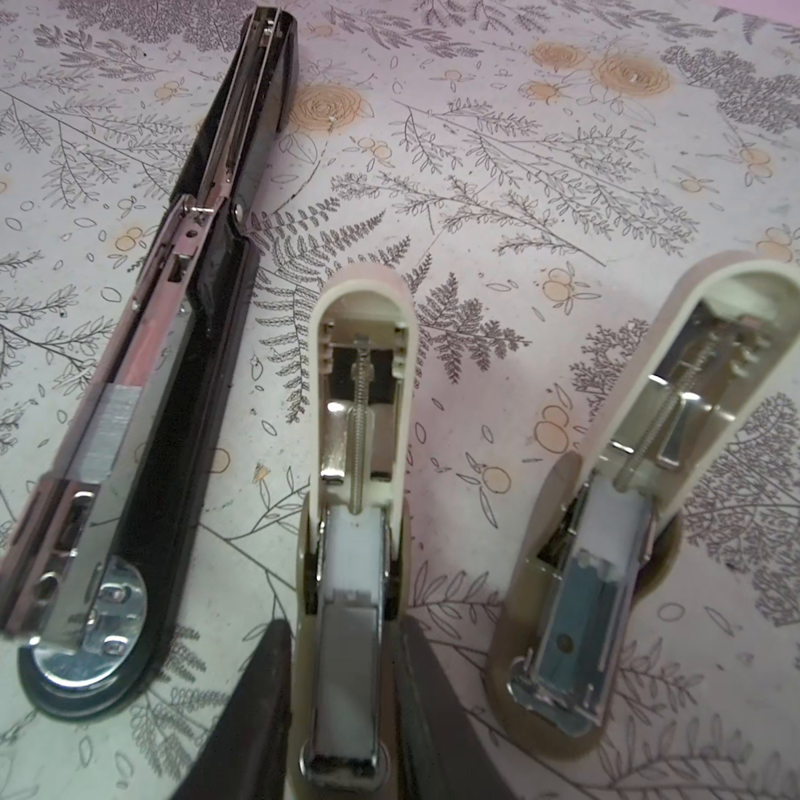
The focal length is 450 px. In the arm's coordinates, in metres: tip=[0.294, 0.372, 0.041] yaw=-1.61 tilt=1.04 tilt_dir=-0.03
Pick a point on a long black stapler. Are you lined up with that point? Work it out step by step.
Long black stapler: pixel (89, 576)
Spot straight below the gripper: (336, 648)
Error right in the image ≈ -0.056 m
Error up in the image ≈ 0.013 m
Image right, in the arm's axes = (cos(yaw), sin(yaw)) = (cos(-1.61), sin(-1.61)) = (-0.039, -0.999)
Image up, in the arm's axes = (-sin(yaw), cos(yaw)) = (0.999, -0.039)
Move = error right × image right + error up × image up = -0.056 × (-0.039, -0.999) + 0.013 × (0.999, -0.039) = (0.015, 0.055) m
New position = tip + move = (0.294, 0.372) + (0.015, 0.055) = (0.309, 0.427) m
Distance to move = √(0.015² + 0.055²) = 0.057 m
Lined up (within 0.02 m)? 0.057 ≥ 0.02, so no
